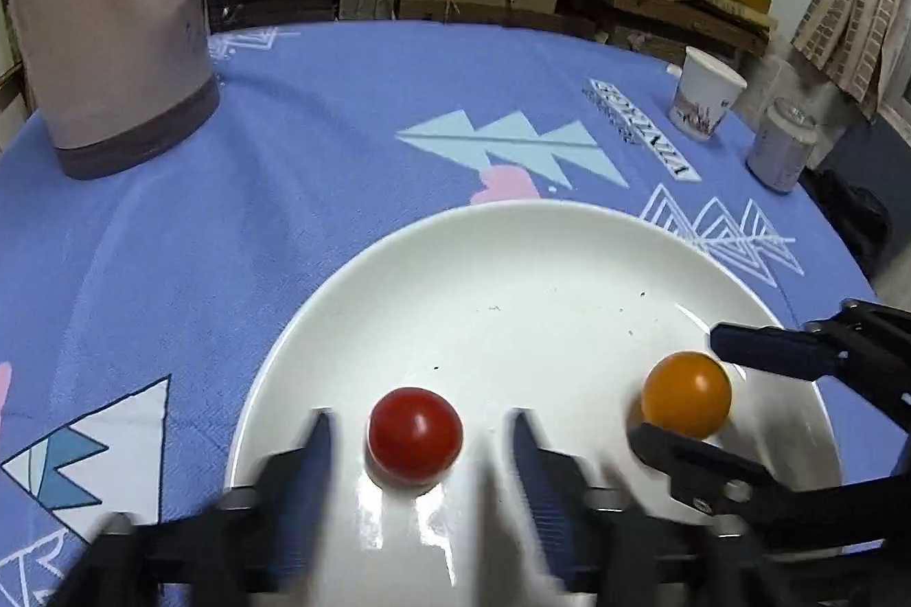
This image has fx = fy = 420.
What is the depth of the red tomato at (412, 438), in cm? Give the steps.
Real span: about 3.0 cm
Edges: (366, 430), (461, 448)
Apparent span = sqrt((461 - 366)^2 + (448 - 430)^2) = 97 px
Depth = focal length * real span / apparent span = 420 * 3.0 / 97 = 13.0 cm
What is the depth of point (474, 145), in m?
0.28
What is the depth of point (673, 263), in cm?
18.7
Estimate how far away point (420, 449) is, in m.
0.12
